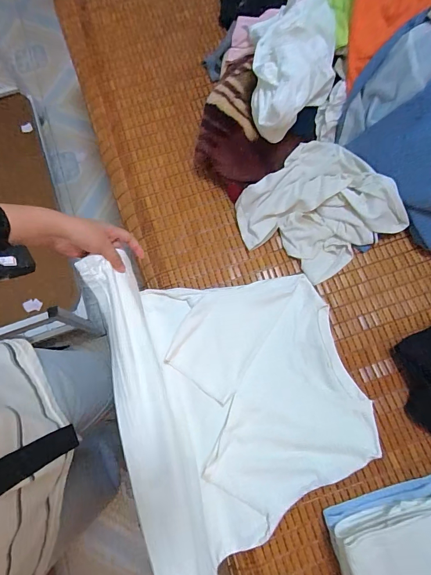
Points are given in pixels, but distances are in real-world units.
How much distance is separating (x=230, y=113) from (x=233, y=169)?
4.87 inches

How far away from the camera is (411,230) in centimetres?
74.9

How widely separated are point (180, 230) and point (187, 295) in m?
0.162

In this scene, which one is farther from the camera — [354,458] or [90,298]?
[90,298]

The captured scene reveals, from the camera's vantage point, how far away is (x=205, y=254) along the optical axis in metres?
0.761

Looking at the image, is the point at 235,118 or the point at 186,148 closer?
the point at 235,118

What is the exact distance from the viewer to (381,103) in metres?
0.682

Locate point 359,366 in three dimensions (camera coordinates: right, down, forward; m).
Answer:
(0.296, 0.162, 0.701)

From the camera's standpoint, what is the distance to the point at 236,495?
630mm

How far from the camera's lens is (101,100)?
34.83 inches

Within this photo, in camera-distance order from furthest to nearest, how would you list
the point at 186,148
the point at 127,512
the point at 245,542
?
1. the point at 127,512
2. the point at 186,148
3. the point at 245,542

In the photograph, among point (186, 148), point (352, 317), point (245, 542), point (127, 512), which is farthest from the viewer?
point (127, 512)

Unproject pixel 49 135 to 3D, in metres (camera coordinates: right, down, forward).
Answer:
(-0.708, -0.651, 1.455)

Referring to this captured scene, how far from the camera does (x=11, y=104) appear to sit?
4.349 feet

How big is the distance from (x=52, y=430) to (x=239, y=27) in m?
0.939

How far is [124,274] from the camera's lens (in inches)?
21.45

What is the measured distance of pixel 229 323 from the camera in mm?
712

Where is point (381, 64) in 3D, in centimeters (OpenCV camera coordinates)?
(31.8, -42.5, 65.0)

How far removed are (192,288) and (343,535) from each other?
0.509 m

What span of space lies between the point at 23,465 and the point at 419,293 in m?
0.761

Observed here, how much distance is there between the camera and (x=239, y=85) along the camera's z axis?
721mm

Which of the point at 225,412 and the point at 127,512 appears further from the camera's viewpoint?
the point at 127,512

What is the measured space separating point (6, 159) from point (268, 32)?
1.199 metres
